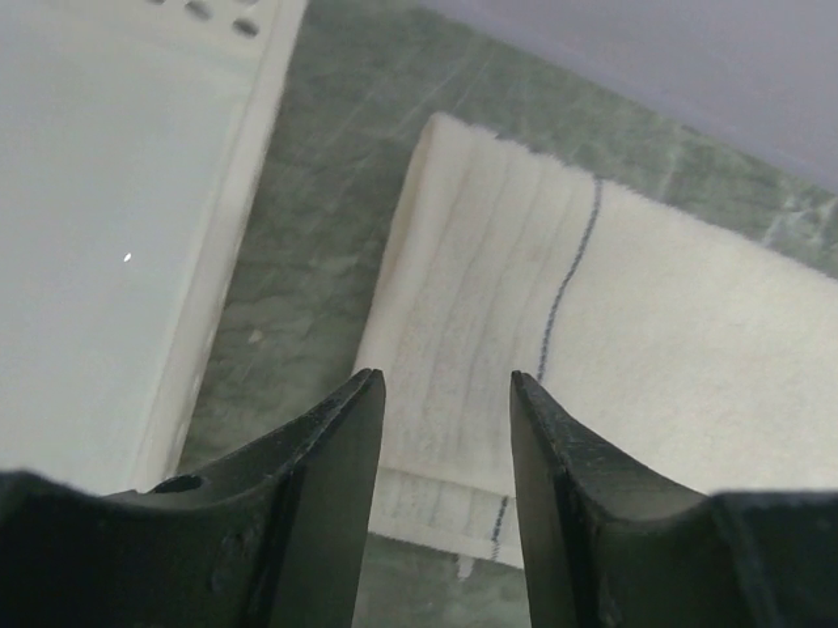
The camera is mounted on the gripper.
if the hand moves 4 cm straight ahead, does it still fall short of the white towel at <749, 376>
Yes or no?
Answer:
Yes.
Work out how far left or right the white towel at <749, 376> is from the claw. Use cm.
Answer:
13.8 cm to the right.
